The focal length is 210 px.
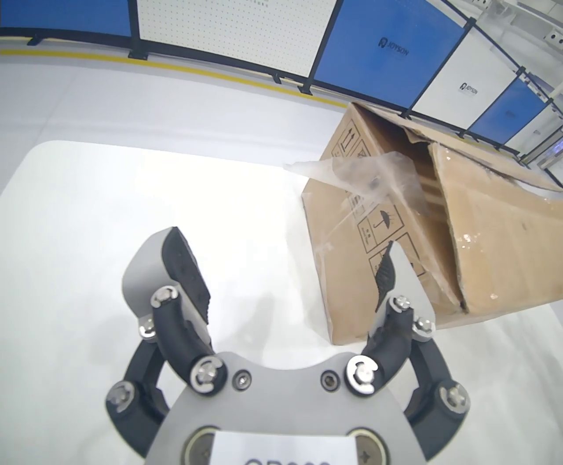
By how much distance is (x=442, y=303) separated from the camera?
0.130 meters

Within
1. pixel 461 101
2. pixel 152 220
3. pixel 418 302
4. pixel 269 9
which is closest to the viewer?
pixel 418 302

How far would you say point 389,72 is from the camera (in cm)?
210.9

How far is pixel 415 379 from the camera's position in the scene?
253 mm

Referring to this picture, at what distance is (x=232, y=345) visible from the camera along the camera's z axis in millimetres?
215

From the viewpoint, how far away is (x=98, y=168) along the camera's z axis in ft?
0.881

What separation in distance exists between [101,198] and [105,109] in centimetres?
135.5

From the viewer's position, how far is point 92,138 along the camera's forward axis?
99.5cm

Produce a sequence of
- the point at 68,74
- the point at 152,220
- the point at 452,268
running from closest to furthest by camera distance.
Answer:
the point at 452,268 → the point at 152,220 → the point at 68,74

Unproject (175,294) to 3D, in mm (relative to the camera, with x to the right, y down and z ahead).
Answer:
(-43, 24, 81)

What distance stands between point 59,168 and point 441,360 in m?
0.413

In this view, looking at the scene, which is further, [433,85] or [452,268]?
[433,85]

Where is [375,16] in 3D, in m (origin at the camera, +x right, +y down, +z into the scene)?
(0.763, -1.852, 1.648)

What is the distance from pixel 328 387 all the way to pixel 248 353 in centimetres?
18.7

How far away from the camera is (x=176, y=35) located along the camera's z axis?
1.489 m

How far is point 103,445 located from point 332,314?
0.775ft

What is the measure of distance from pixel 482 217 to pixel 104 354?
1.059 ft

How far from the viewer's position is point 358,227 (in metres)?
0.216

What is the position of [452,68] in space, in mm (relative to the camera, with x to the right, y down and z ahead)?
(1850, -1826, 2130)

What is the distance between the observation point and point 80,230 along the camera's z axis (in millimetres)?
224

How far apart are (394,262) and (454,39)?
3089 millimetres

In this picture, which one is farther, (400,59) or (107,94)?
(400,59)

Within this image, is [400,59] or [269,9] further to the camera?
[400,59]
